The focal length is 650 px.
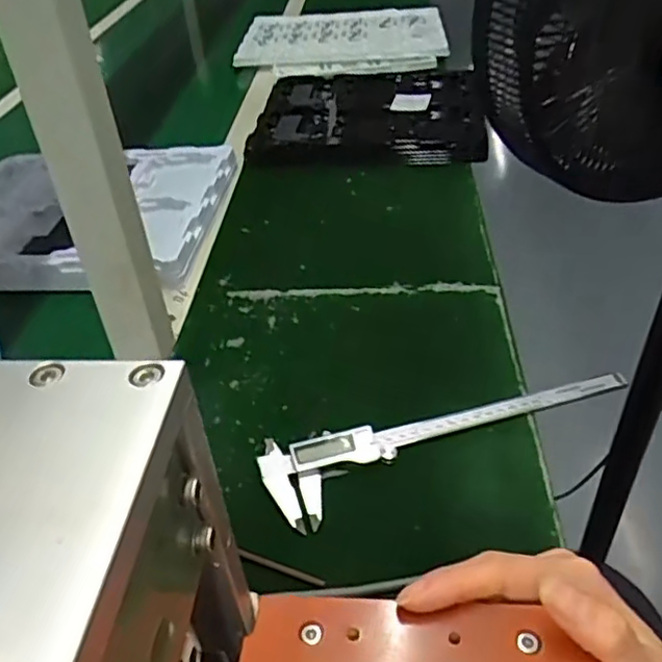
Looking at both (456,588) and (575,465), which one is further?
(575,465)

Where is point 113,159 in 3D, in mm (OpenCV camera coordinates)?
(-150, -119, 451)

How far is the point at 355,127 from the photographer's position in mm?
882

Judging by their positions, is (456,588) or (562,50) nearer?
(456,588)

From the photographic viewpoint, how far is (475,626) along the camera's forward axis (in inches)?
10.16

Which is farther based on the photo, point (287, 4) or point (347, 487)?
point (287, 4)

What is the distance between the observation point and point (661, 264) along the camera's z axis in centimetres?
90.1

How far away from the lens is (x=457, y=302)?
0.606m

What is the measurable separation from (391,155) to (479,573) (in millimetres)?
655

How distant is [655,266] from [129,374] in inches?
35.36

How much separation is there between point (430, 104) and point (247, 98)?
1.163 feet

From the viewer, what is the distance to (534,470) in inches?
17.87

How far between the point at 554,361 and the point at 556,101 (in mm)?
574

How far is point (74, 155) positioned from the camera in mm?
435

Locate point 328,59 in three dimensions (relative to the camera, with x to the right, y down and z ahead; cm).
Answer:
(-0.5, -47.3, 113.5)

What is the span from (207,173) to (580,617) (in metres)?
0.661

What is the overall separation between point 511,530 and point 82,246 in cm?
36.2

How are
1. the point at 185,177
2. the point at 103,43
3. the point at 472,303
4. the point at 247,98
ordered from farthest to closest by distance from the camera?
the point at 103,43 > the point at 247,98 > the point at 185,177 > the point at 472,303

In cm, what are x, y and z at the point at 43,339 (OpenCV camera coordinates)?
(-30.8, 0.9, 69.7)

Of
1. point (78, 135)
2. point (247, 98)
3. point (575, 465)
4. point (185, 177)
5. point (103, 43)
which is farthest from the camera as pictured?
point (103, 43)

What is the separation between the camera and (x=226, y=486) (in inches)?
18.01

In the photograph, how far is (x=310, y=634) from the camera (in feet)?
0.852

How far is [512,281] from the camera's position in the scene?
0.955 m
